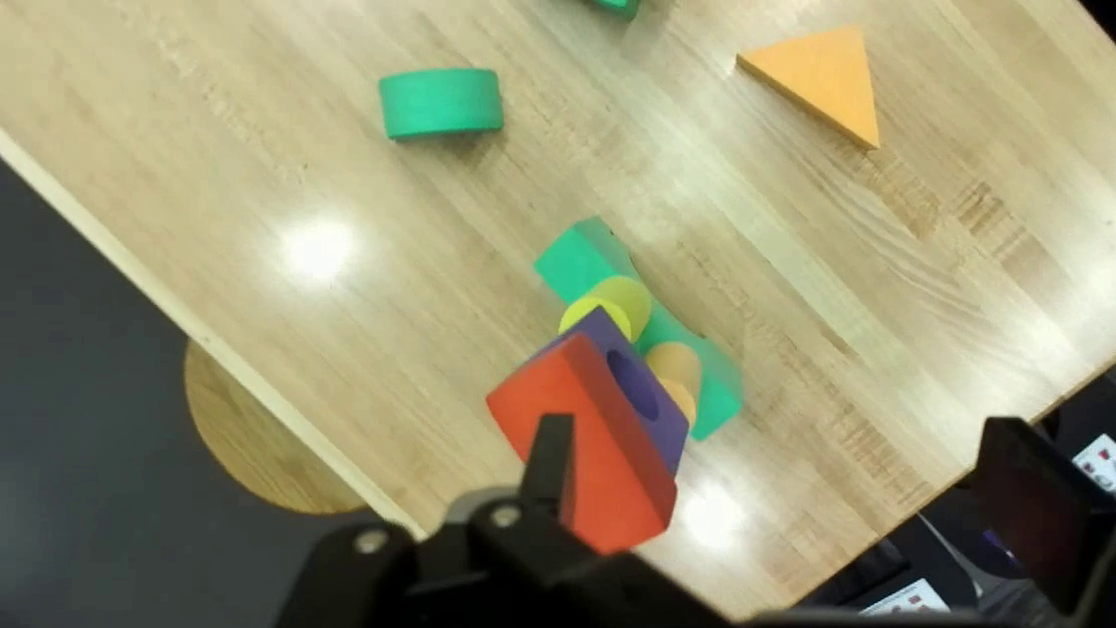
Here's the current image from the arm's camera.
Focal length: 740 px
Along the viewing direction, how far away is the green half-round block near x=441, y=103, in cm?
about 46.6 centimeters
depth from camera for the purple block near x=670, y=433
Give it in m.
about 0.338 meters
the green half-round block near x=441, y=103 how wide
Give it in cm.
about 4.0 centimeters
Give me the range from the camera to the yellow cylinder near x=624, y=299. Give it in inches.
about 15.4 inches
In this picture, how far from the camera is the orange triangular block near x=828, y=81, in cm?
about 43.3 centimeters
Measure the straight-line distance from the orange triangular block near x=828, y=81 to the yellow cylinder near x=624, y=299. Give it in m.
about 0.183 meters
